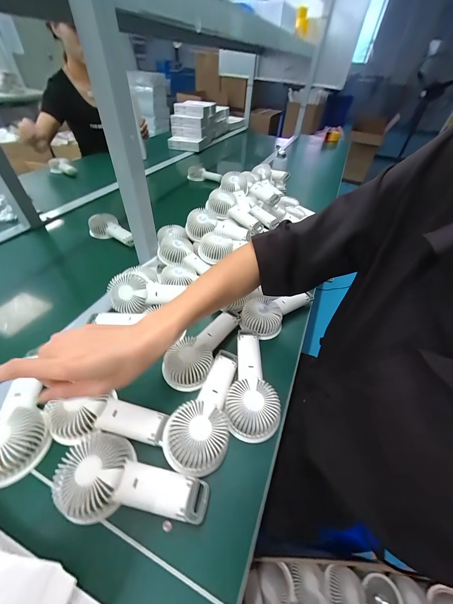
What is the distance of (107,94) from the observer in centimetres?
34.4

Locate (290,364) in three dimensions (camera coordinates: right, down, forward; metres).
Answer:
(0.122, 0.120, 0.435)

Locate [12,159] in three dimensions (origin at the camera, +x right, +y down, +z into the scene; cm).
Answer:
(-159.4, -105.9, 167.9)

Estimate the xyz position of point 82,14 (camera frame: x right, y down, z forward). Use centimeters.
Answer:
(-19.1, -38.1, 30.0)

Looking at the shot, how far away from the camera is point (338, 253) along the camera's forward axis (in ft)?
0.935

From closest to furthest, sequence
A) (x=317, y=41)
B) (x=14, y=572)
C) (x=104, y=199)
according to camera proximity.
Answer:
(x=14, y=572) < (x=104, y=199) < (x=317, y=41)

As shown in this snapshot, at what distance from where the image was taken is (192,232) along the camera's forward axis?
59.5cm

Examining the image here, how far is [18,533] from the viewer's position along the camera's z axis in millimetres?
258

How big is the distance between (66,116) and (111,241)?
1.018m

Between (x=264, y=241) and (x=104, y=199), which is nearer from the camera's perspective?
(x=264, y=241)

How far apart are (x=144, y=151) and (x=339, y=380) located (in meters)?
1.321

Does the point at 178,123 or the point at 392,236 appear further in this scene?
the point at 178,123

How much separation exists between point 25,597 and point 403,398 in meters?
0.402

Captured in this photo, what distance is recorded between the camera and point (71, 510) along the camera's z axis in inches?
9.78

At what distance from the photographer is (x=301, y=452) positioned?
0.384m

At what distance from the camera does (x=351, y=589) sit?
0.540m

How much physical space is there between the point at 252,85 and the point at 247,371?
1.912 m

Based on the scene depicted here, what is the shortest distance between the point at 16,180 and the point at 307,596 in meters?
1.285

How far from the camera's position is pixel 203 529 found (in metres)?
0.276

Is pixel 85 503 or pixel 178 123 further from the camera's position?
pixel 178 123

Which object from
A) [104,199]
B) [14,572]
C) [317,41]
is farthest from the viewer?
[317,41]

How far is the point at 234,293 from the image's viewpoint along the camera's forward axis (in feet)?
1.148

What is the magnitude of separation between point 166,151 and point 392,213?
4.576ft
